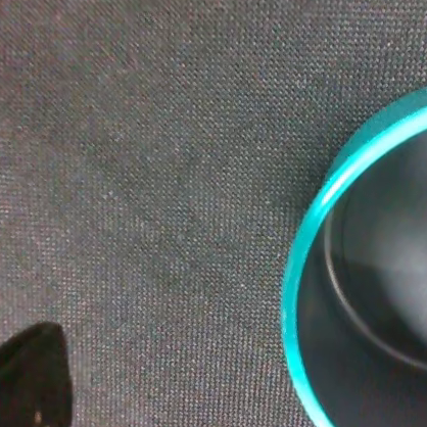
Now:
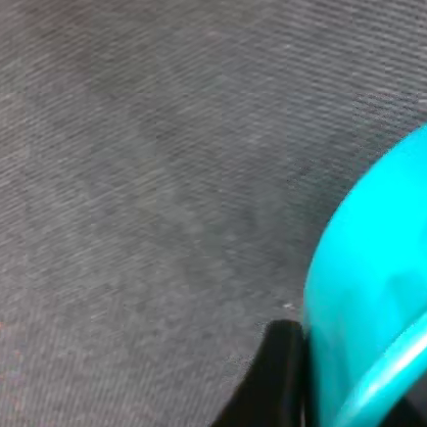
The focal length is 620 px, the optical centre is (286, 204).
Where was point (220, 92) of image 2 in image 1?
[150, 116]
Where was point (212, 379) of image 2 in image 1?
[210, 369]
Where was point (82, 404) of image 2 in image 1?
[109, 420]
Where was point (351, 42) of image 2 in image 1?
[237, 51]
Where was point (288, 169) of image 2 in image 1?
[219, 165]
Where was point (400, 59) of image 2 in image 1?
[278, 54]
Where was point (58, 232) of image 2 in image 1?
[56, 265]
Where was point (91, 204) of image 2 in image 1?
[76, 235]
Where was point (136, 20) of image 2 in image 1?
[75, 78]
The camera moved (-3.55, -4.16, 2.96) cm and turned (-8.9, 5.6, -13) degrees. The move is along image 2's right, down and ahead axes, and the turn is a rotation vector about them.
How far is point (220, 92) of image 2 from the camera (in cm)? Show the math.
Same point in image 1: (150, 116)
Lens distortion: small
Corrected for the turn = (150, 116) rotated by (8.9, -5.6, 13) degrees = (115, -26)
Parallax in y = -26 - 92 = -118 px
Pixels from centre = -26 - 204 = -230 px
Depth = (focal length · move down - pixels from centre · move ahead) / parallax = (620 · (-4.16) - (-230) · 2.96) / (-118) = (-2579.2 - (-680.8)) / (-118) = -1898.4 / (-118) = 16.1 cm
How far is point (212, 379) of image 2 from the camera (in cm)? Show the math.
Same point in image 1: (210, 369)
Lens distortion: small
Corrected for the turn = (210, 369) rotated by (8.9, -5.6, 13) degrees = (126, 244)
Parallax in y = 244 - 379 = -135 px
Pixels from centre = 244 - 204 = 40 px
Depth = (focal length · move down - pixels from centre · move ahead) / parallax = (620 · (-4.16) - 40 · 2.96) / (-135) = (-2579.2 - 118.4) / (-135) = -2697.6 / (-135) = 20.0 cm
